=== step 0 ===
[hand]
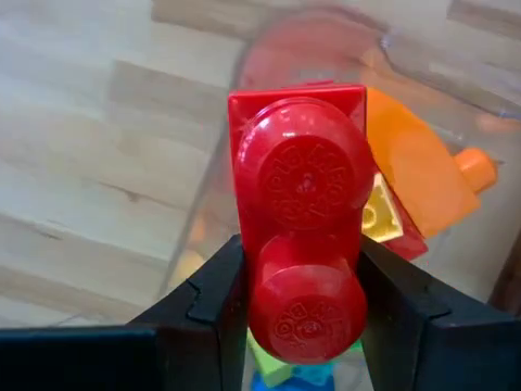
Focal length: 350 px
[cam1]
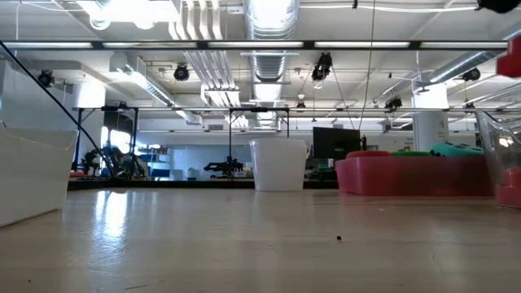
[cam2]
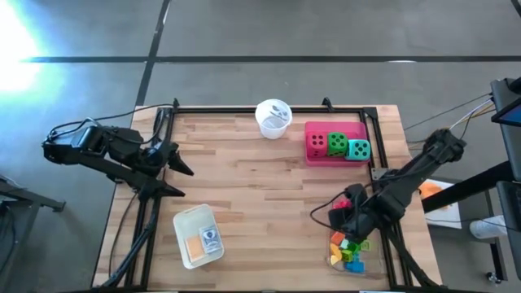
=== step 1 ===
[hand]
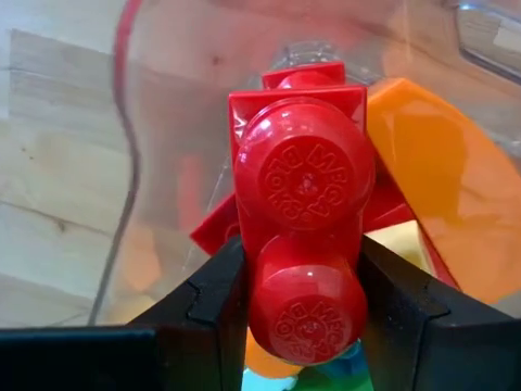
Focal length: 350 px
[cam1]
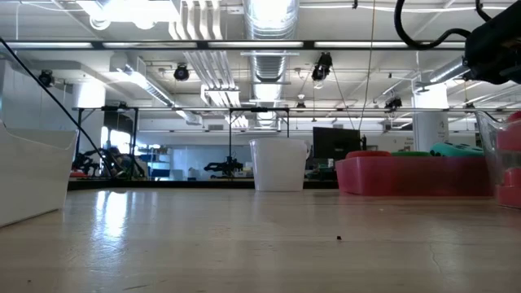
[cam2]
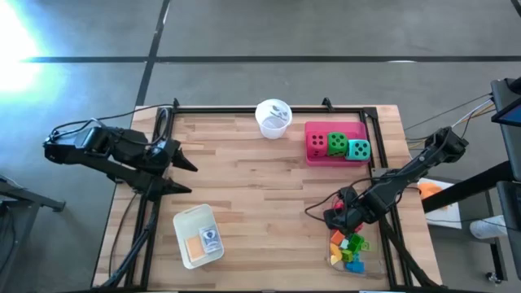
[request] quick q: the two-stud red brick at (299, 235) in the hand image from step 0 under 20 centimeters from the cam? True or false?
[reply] true
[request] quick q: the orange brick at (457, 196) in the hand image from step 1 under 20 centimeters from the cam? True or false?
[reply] true
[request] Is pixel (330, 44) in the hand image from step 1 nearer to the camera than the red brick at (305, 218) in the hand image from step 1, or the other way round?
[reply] red brick at (305, 218) in the hand image from step 1
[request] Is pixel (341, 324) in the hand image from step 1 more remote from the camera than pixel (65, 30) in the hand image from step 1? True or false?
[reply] false
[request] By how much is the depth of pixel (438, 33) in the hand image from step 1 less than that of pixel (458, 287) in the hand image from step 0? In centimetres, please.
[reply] 11.0
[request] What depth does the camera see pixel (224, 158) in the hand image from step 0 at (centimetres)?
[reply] 25.0
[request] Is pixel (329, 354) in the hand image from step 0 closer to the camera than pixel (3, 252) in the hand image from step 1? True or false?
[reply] true
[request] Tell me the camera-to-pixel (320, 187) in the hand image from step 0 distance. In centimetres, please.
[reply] 7.2
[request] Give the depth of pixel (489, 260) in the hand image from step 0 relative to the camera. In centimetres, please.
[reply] 24.3
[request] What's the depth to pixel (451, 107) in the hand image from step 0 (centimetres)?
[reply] 22.5
